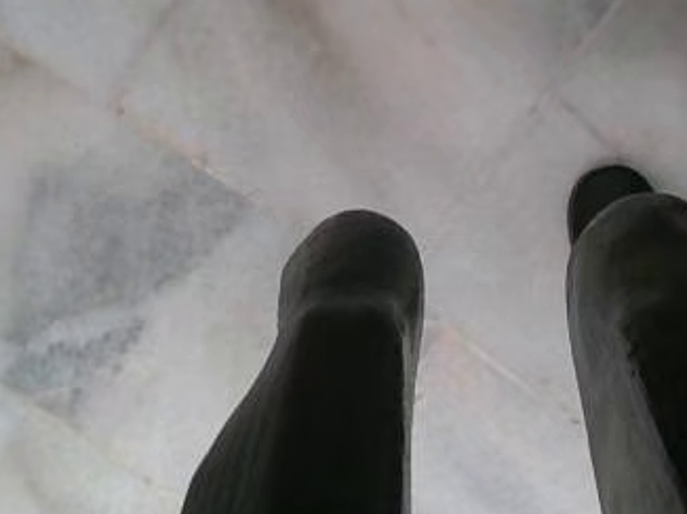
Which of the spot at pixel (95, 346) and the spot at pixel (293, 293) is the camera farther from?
spot at pixel (95, 346)
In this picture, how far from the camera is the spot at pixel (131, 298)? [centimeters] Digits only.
64.5
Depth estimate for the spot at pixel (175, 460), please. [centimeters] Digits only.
66.1
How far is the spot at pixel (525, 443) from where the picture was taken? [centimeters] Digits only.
59.5
